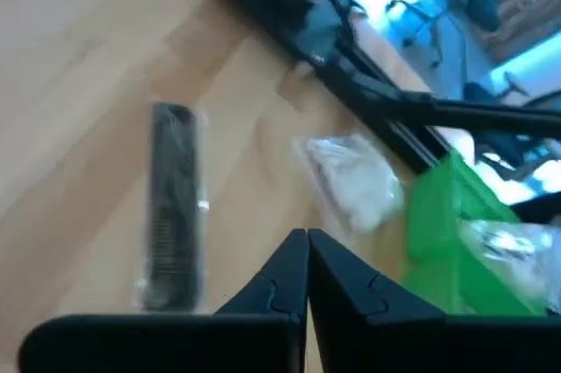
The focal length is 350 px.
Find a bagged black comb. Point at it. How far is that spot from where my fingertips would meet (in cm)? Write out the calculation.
Where the fingertips would meet: pixel (311, 244), depth: about 11.0 cm
Bagged black comb: pixel (174, 275), depth: about 18.5 cm
Ahead = object depth - fingertip depth = 18.5 - 11.0 = 7.5 cm
Right of the fingertips: about -6.7 cm
Down from the fingertips: about 3.0 cm
Total distance = sqrt(ahead^2 + right^2 + down^2) = sqrt(7.5^2 + (-6.7)^2 + 3.0^2) = 10.5 cm
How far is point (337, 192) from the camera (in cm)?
28.2
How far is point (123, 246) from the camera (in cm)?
17.5
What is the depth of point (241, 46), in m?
0.288
